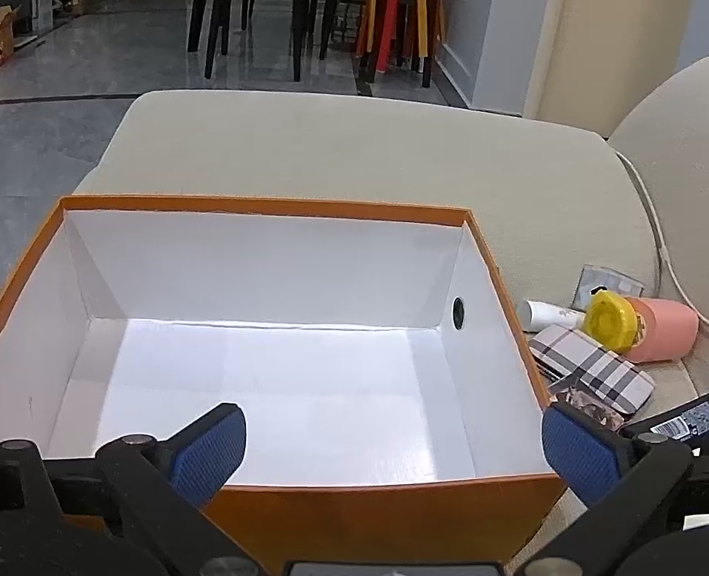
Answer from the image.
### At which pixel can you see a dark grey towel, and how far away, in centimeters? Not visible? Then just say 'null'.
null

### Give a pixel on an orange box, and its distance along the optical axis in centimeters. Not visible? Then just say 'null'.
<376, 507>, 22 cm

